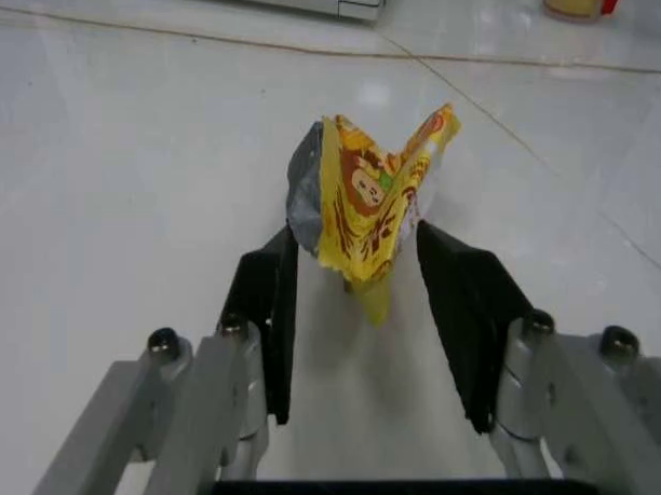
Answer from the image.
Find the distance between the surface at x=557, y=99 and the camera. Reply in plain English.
The depth is 0.233 m.
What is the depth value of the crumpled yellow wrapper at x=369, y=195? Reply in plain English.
The crumpled yellow wrapper at x=369, y=195 sits about 0.144 m away.
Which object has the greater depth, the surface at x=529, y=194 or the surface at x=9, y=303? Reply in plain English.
I think the surface at x=529, y=194.
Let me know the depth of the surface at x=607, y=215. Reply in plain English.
Maybe 0.170 m.
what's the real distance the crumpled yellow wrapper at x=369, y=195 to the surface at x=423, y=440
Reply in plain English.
The distance is about 0.072 m.
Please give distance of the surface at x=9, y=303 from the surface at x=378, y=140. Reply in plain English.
I'd say 0.179 m.
